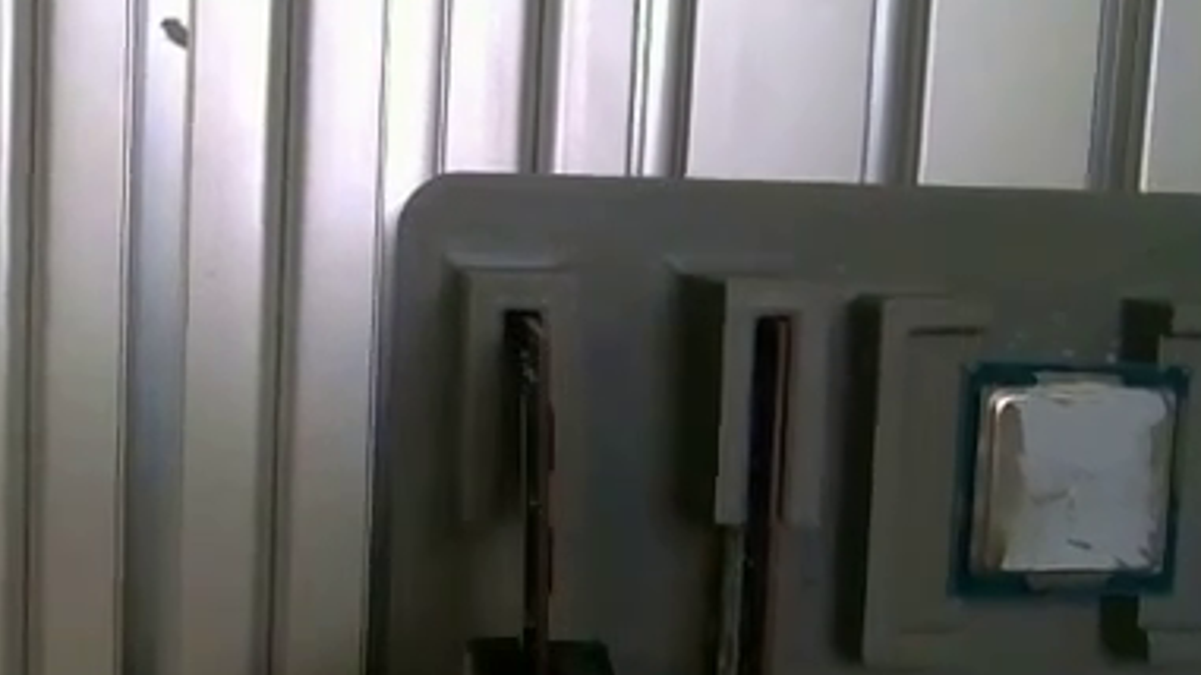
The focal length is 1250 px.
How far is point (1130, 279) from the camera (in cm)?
19.8
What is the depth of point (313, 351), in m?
0.20
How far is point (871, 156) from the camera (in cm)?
20.4
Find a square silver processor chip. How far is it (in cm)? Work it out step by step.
Pixel: (1076, 449)
Edges: (1066, 581), (1081, 373)
Span in the image = √((1081 - 1066)² + (581 - 373)²) = 209 px
Actual span ≈ 3.2 cm
Distance = focal length · actual span / span in the image = 1250 · 3.2 / 209 = 19.1 cm
